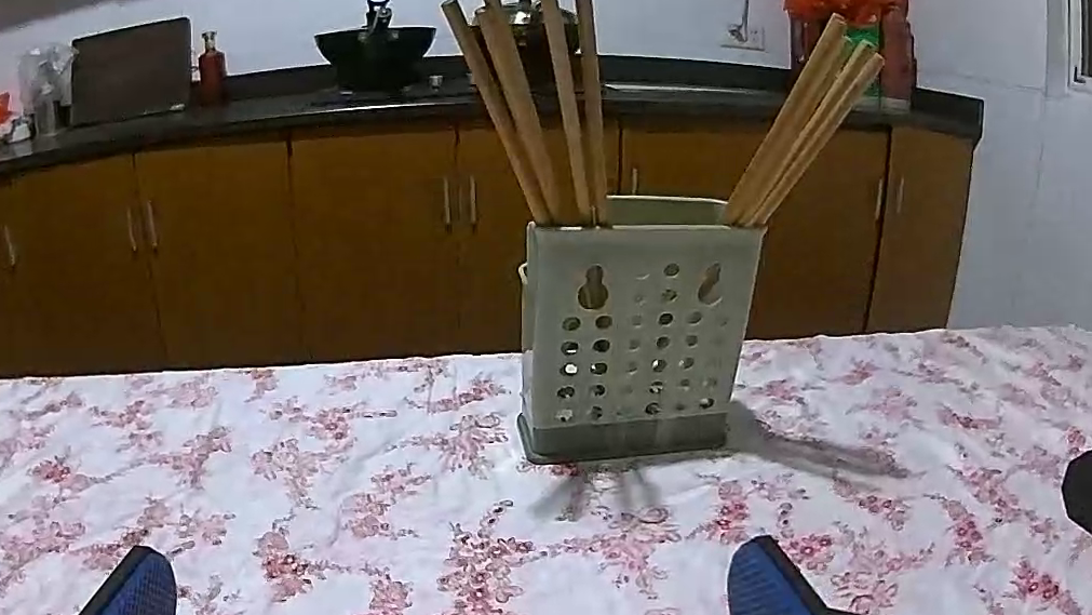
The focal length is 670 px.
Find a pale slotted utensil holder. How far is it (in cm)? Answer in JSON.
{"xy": [637, 310], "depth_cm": 35.4}
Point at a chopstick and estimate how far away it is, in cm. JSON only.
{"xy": [823, 66], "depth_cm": 27.6}
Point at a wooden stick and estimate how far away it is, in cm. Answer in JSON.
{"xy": [475, 56], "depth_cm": 26.9}
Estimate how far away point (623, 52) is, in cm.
189.9
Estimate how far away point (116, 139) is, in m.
1.40
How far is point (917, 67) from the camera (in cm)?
168.4
